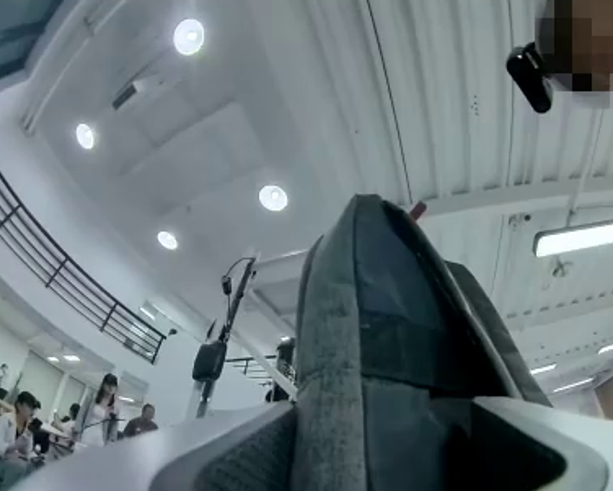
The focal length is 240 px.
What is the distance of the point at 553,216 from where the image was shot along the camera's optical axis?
4.219 ft

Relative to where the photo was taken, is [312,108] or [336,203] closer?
[312,108]

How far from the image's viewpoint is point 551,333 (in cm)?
206.4

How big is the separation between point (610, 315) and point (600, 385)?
8.817 feet

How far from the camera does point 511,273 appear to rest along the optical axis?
1739 millimetres

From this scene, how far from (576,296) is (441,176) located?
240.5cm

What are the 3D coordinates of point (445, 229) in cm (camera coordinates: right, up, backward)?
(102.5, 15.3, -165.4)

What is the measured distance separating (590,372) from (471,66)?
585.0cm

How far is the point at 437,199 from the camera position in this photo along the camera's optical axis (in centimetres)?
148.4

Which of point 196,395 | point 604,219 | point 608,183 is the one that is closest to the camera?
point 196,395

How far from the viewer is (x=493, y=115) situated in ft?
3.561

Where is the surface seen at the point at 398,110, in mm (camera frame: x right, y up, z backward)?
(457, 768, -1243)

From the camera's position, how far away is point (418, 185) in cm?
149.4

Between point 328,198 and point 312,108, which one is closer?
point 312,108

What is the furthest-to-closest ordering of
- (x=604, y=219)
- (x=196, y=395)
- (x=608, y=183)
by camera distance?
(x=604, y=219) > (x=608, y=183) > (x=196, y=395)

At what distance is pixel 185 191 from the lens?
2.243 m

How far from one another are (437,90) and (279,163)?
97.3 cm

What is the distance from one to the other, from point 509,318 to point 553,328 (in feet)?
2.615

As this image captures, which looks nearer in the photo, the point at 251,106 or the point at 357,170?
the point at 251,106

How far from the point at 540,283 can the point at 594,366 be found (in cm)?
367.8

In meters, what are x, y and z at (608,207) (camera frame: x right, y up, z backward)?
(2.257, 0.440, -1.000)

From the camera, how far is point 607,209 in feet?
3.330

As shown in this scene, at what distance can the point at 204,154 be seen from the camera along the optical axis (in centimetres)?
191.1
